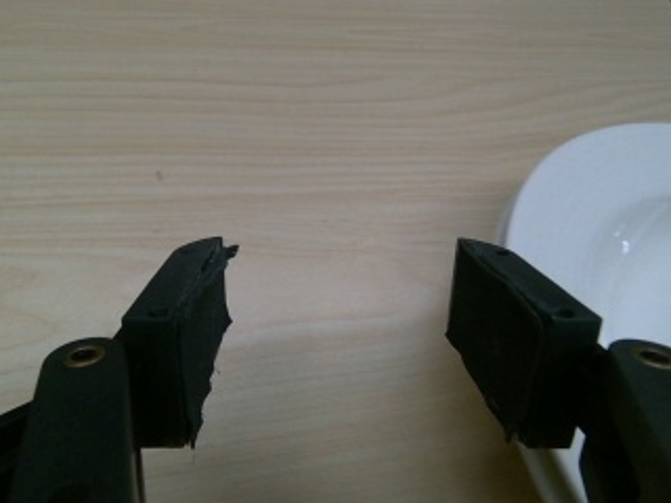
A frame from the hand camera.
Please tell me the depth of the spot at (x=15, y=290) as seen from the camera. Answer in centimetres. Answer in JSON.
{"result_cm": 14.5}

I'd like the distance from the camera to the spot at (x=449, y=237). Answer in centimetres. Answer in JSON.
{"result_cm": 19.5}

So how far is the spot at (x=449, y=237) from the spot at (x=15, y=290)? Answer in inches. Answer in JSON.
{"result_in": 6.5}

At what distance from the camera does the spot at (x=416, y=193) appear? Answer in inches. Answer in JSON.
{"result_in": 8.2}

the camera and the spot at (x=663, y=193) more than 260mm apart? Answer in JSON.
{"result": false}

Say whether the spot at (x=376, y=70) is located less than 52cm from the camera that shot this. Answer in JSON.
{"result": true}

